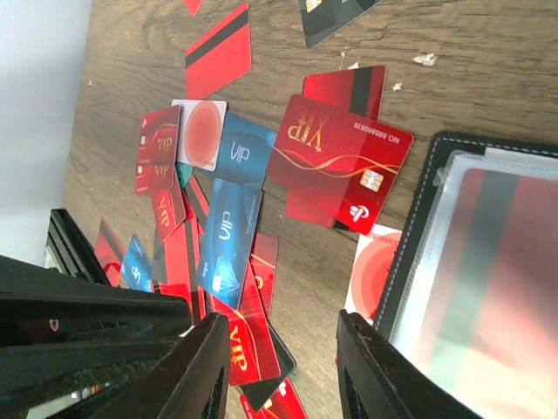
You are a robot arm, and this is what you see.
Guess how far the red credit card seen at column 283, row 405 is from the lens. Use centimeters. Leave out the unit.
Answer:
20.7
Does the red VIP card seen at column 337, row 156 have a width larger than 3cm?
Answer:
Yes.
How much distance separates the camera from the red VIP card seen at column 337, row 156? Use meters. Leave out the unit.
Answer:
0.186
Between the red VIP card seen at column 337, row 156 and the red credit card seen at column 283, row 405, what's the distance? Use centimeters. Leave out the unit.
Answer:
15.3
